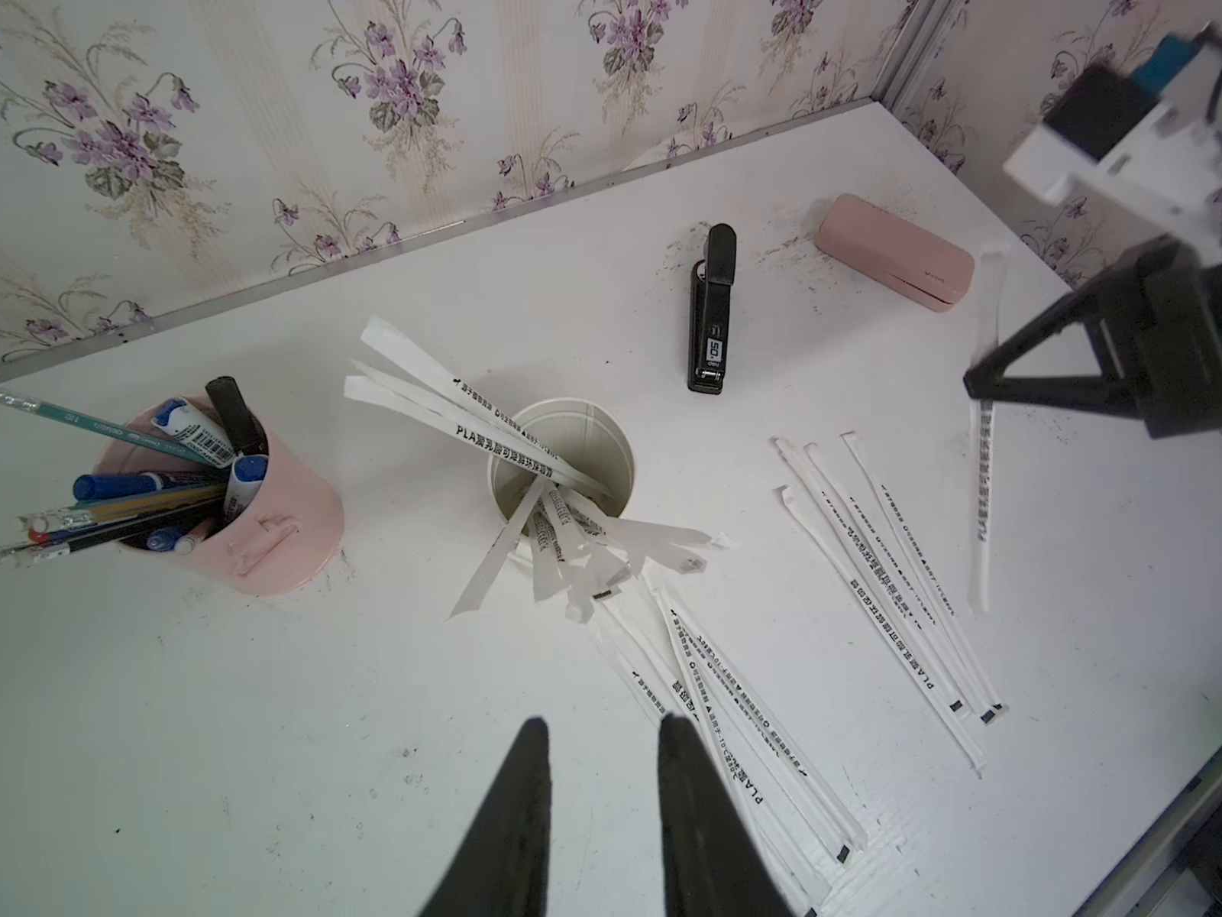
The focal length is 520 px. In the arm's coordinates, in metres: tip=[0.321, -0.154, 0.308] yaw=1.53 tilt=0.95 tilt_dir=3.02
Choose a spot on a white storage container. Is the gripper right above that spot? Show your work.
White storage container: pixel (574, 429)
Going straight down, the gripper lands at: (570, 736)
Offset right in the image ≈ -0.006 m
Offset up in the image ≈ 0.177 m
Image right, in the arm's axes = (cos(yaw), sin(yaw)) = (cos(1.53), sin(1.53)) = (0.041, 0.999)
Image up, in the arm's axes = (-sin(yaw), cos(yaw)) = (-0.999, 0.041)
Move = offset right × image right + offset up × image up = -0.006 × (0.041, 0.999) + 0.177 × (-0.999, 0.041) = (-0.177, 0.001) m
Target = tip + move = (0.321, -0.154) + (-0.177, 0.001) = (0.144, -0.153) m
Distance to move = √((-0.177)² + 0.001²) = 0.177 m
Lined up (within 0.02 m)? 0.177 ≥ 0.02, so no
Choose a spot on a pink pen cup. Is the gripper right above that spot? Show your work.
Pink pen cup: pixel (273, 525)
Going straight down, the gripper lands at: (570, 736)
Offset right in the image ≈ -0.182 m
Offset up in the image ≈ 0.106 m
Image right, in the arm's axes = (cos(yaw), sin(yaw)) = (cos(1.53), sin(1.53)) = (0.041, 0.999)
Image up, in the arm's axes = (-sin(yaw), cos(yaw)) = (-0.999, 0.041)
Move = offset right × image right + offset up × image up = -0.182 × (0.041, 0.999) + 0.106 × (-0.999, 0.041) = (-0.113, -0.177) m
Target = tip + move = (0.321, -0.154) + (-0.113, -0.177) = (0.208, -0.331) m
Distance to move = √((-0.113)² + (-0.177)²) = 0.210 m
Lined up (within 0.02 m)? 0.210 ≥ 0.02, so no
